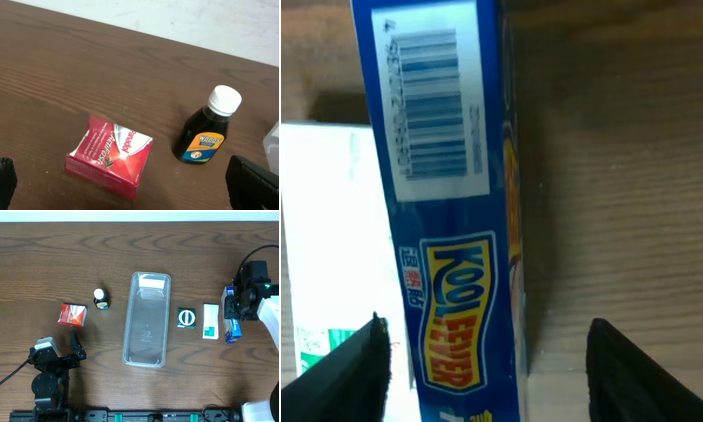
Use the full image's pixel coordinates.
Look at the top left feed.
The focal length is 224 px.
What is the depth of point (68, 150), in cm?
28.4
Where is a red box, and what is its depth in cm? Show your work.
Position in the image: (111, 154)
Edges: (79, 144), (143, 169)
Span in the image = √((143 − 79)² + (169 − 144)²) = 69 px
Real span ≈ 7.6 cm
Distance from the camera = focal length × real span ÷ span in the image = 224 × 7.6 ÷ 69 = 24.7 cm
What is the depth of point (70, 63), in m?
0.439
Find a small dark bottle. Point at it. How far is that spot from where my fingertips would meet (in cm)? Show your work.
Where the fingertips would meet: pixel (113, 168), depth ≈ 9.5 cm
Small dark bottle: pixel (207, 130), depth ≈ 25.7 cm
Ahead = object depth − fingertip depth = 25.7 − 9.5 = 16.2 cm
Right of the fingertips ≈ 10.6 cm
Down from the fingertips ≈ 1.4 cm
Distance = √(ahead² + right² + down²) = √(16.2² + 10.6² + 1.4²) = 19.4 cm
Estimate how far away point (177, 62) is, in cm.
50.6
